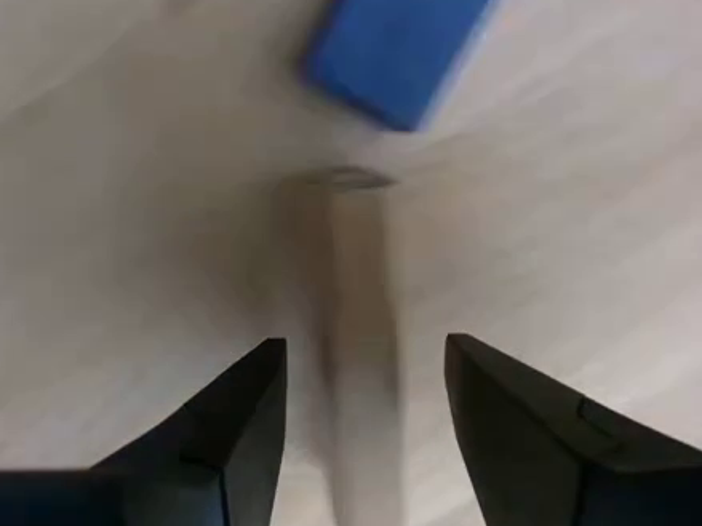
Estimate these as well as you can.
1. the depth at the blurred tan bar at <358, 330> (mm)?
124
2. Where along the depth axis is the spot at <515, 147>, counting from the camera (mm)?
120
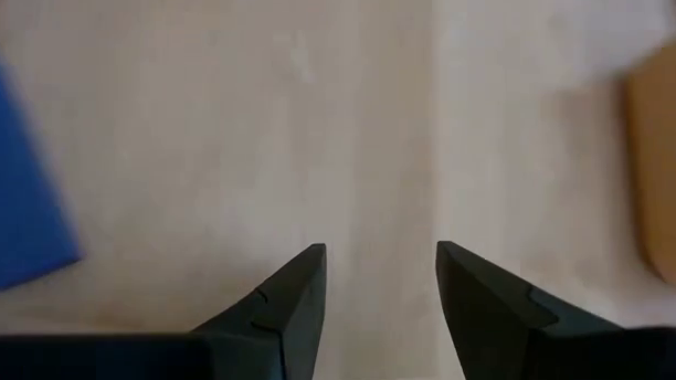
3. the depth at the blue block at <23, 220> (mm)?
112
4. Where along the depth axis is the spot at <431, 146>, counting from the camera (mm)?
197
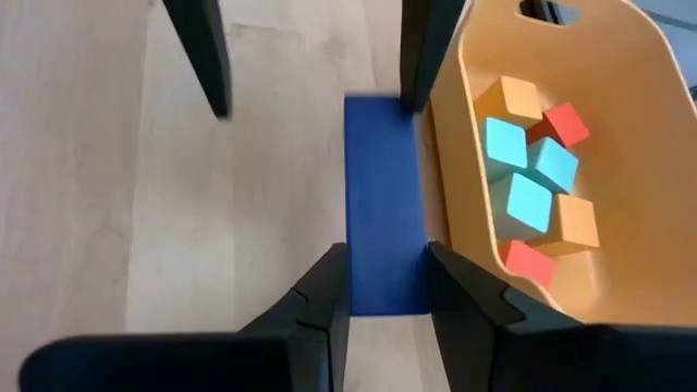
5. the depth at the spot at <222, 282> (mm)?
173
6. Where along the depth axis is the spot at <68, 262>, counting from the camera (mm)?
156
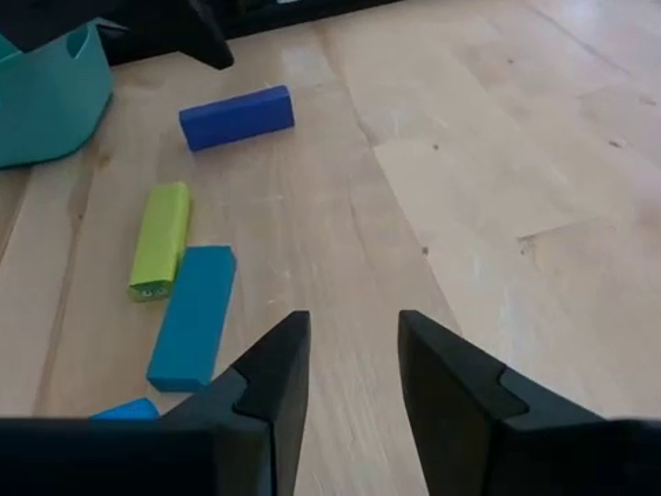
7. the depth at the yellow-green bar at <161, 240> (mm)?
235
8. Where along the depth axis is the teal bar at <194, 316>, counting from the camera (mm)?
201
